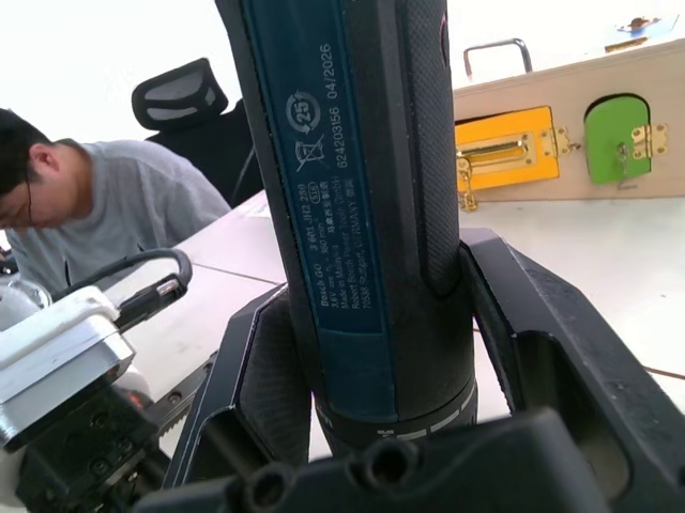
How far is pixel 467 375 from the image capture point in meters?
0.08

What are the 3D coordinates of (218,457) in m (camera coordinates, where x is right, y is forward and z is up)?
(-0.018, 0.060, -0.030)

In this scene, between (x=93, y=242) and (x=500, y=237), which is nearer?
(x=500, y=237)

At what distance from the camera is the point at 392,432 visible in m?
0.08

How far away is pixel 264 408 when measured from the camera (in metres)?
0.07

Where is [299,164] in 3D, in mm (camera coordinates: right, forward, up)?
(-7, 63, 14)

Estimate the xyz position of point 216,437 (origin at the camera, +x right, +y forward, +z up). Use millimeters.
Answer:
(-19, 60, -27)

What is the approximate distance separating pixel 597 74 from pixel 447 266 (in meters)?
0.33

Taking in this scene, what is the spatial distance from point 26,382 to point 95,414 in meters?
0.03

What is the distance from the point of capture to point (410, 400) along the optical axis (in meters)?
0.08

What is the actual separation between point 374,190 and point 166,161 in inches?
36.04

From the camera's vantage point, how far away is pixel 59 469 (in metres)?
0.13

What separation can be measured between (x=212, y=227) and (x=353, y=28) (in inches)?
22.35

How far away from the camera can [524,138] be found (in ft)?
1.20

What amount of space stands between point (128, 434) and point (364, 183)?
0.415ft

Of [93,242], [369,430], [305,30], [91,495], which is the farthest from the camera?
[93,242]

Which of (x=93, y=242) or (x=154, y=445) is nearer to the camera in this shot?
(x=154, y=445)

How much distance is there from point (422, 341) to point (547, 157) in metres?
0.35

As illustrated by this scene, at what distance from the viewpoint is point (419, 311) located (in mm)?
71

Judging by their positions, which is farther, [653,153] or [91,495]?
[653,153]

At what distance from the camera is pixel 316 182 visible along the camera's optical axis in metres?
0.06

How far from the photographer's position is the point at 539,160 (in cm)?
37.4

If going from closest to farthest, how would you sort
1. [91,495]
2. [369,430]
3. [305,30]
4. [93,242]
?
[305,30]
[369,430]
[91,495]
[93,242]
